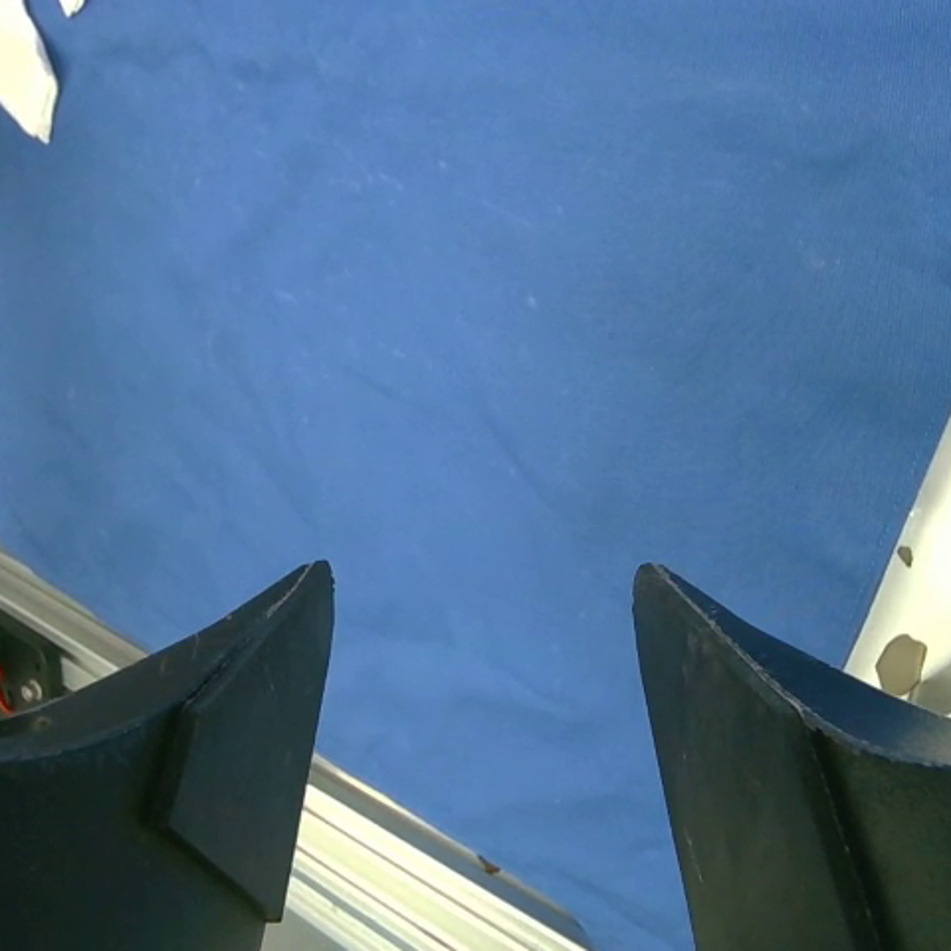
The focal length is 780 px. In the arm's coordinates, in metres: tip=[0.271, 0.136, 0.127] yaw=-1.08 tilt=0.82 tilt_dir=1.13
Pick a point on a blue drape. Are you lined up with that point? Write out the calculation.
Blue drape: at (531, 298)
Going straight down, the gripper lands at: (680, 470)
Offset right in the image ≈ -0.052 m
Offset up in the image ≈ 0.052 m
Image right, in the arm's axes = (cos(yaw), sin(yaw)) = (cos(-1.08), sin(-1.08)) = (0.471, -0.882)
Image up, in the arm's axes = (-sin(yaw), cos(yaw)) = (0.882, 0.471)
Move = offset right * image right + offset up * image up = -0.052 * (0.471, -0.882) + 0.052 * (0.882, 0.471) = (0.021, 0.070) m
New position = tip + move = (0.271, 0.136) + (0.021, 0.070) = (0.292, 0.206) m
Distance to move = sqrt(0.021^2 + 0.070^2) = 0.073 m
Lined up (within 0.02 m)? 0.073 >= 0.02, so no
